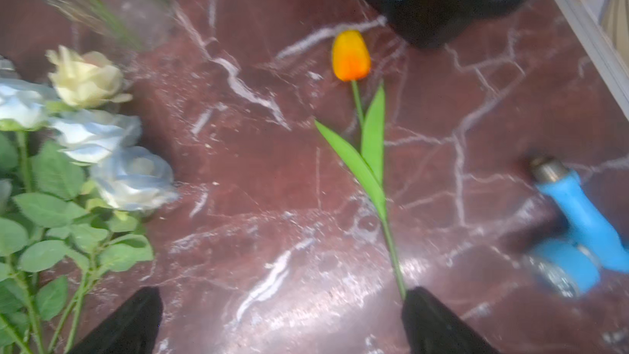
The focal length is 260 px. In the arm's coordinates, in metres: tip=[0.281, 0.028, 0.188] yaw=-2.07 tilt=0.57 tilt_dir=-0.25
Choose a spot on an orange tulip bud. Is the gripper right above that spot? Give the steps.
Orange tulip bud: at (351, 57)
Where the gripper would land: (308, 219)
Offset right in the picture ≈ 0.044 m
Offset up in the picture ≈ 0.146 m
Picture right, in the arm's axes = (cos(yaw), sin(yaw)) = (cos(-2.07), sin(-2.07)) = (-0.479, -0.878)
Picture up, in the arm's axes = (-sin(yaw), cos(yaw)) = (0.878, -0.479)
Move = offset right × picture right + offset up × picture up = 0.044 × (-0.479, -0.878) + 0.146 × (0.878, -0.479) = (0.107, -0.109) m
New position = tip + move = (0.281, 0.028) + (0.107, -0.109) = (0.388, -0.081) m
Distance to move = √(0.107² + (-0.109)²) = 0.153 m
Lined up (within 0.02 m)? 0.153 ≥ 0.02, so no
